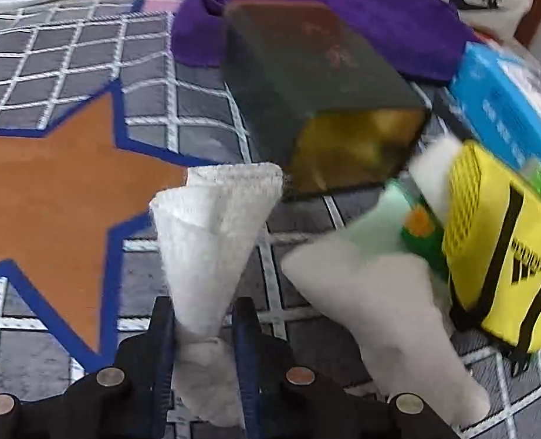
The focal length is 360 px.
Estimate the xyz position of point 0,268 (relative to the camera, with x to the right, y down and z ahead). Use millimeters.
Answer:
(-128, 25, 137)

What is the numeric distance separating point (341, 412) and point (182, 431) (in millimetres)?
84

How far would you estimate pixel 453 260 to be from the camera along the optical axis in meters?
0.125

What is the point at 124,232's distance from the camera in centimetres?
16.2

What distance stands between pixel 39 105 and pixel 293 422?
24.2 centimetres

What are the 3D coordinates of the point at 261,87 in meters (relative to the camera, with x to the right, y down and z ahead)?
(-0.003, -0.068, 0.179)

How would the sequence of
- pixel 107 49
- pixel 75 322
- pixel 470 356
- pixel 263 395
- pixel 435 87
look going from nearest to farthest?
1. pixel 263 395
2. pixel 75 322
3. pixel 470 356
4. pixel 107 49
5. pixel 435 87

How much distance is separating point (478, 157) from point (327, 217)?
87 millimetres

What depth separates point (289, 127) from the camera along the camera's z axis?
156 millimetres

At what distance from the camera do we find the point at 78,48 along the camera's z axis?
0.800 ft

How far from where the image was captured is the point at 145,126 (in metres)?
0.199

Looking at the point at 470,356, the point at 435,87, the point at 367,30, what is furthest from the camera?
the point at 367,30

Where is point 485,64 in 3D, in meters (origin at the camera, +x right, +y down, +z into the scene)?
(0.190, -0.127, 0.248)

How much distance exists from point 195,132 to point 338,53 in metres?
0.094

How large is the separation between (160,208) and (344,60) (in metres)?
0.125

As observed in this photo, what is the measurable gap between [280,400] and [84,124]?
0.638 ft

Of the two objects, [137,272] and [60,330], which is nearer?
[60,330]

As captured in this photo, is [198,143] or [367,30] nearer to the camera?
[198,143]

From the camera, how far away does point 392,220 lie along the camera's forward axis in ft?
0.606

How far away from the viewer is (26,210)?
0.513 feet

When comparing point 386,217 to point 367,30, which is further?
point 367,30

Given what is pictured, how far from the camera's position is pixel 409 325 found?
0.366ft

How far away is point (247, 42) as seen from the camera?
0.181 meters
